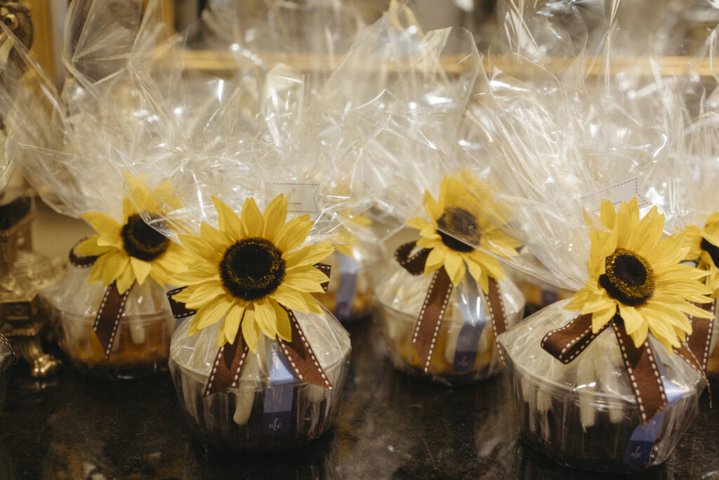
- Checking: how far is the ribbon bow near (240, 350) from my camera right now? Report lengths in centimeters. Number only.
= 56.4
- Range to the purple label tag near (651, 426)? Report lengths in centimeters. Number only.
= 56.5
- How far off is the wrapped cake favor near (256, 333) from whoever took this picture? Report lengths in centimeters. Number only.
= 56.4
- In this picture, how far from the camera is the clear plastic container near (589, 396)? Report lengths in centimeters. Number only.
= 56.2
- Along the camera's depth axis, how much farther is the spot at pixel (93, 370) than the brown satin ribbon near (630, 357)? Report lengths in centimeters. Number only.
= 12.4
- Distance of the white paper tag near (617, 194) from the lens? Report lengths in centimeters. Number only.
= 62.2
